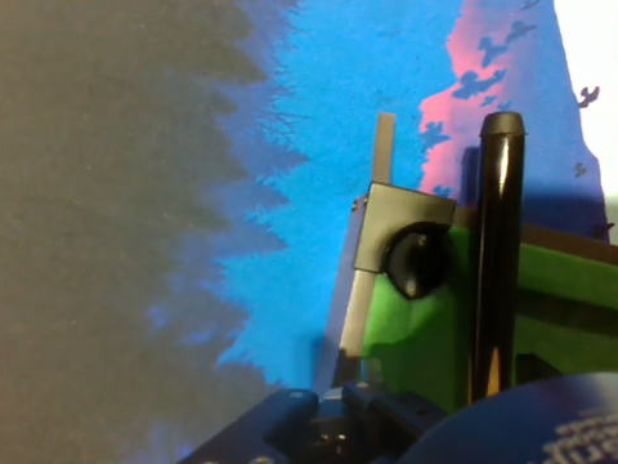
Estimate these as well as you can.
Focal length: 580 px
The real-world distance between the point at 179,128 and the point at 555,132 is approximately 21.2 centimetres.
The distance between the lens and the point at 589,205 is 32.9 centimetres.
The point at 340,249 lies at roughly 32.0 centimetres from the camera.
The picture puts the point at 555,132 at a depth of 32.9 centimetres.
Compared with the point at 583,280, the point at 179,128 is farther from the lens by 6.6 centimetres.
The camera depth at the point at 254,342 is 31.7 centimetres.
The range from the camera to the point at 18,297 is 31.1 centimetres.
